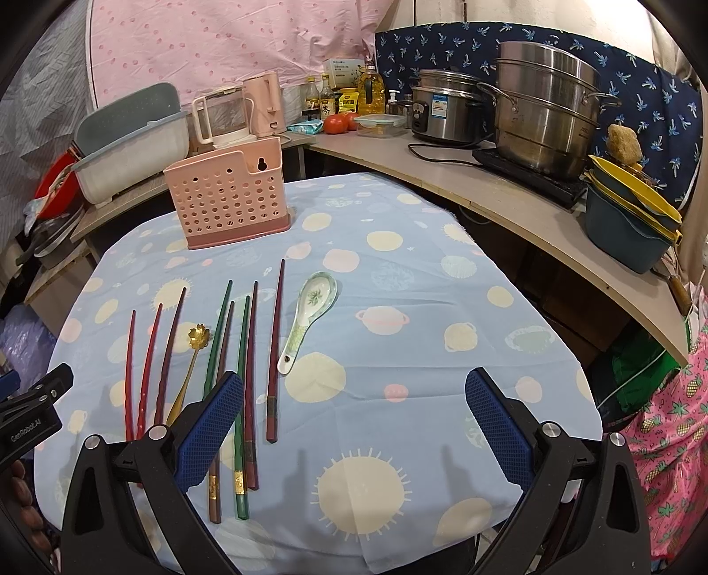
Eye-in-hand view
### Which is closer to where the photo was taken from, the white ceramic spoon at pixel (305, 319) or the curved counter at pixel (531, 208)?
white ceramic spoon

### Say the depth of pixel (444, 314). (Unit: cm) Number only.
28.7

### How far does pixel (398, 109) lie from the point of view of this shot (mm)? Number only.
931

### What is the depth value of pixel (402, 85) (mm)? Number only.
1029

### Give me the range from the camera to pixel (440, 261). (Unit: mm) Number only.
356

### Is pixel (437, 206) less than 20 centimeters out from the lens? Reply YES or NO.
NO

